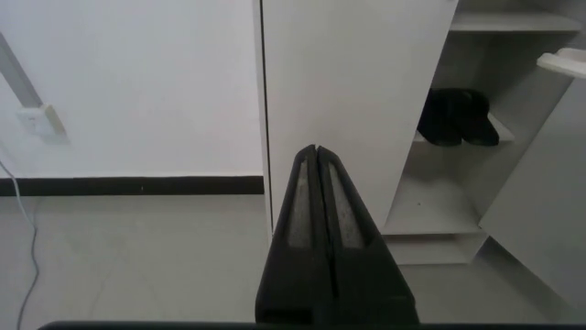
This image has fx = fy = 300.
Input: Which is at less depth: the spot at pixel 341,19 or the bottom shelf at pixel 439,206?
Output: The spot at pixel 341,19.
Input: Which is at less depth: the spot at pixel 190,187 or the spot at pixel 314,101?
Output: The spot at pixel 314,101.
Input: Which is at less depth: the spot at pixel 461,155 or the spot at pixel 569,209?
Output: The spot at pixel 569,209.
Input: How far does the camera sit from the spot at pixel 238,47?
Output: 0.645 m.
